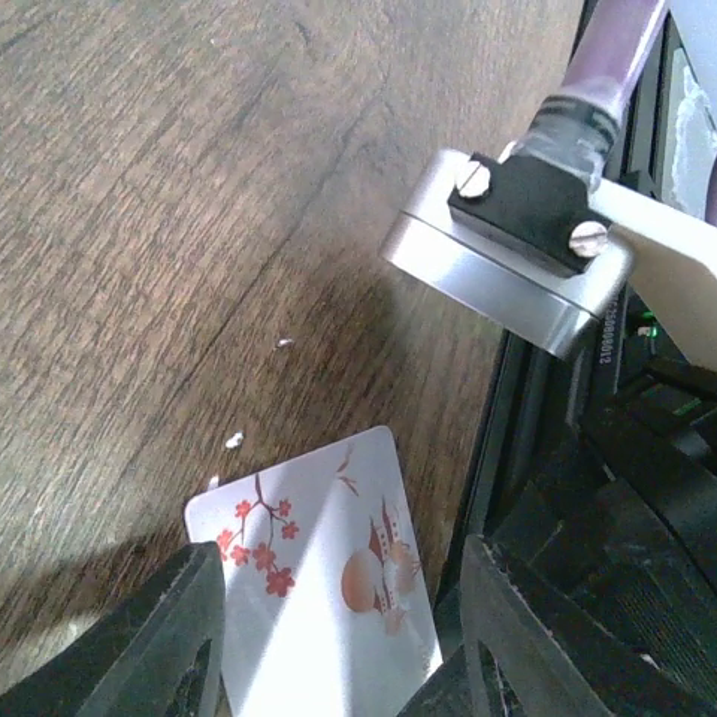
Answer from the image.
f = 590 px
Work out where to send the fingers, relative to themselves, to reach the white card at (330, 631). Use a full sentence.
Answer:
Using the gripper's own axes, the move from the fingertips to the white card is 0.1 in to the left, 1.0 in down and 0.5 in forward.
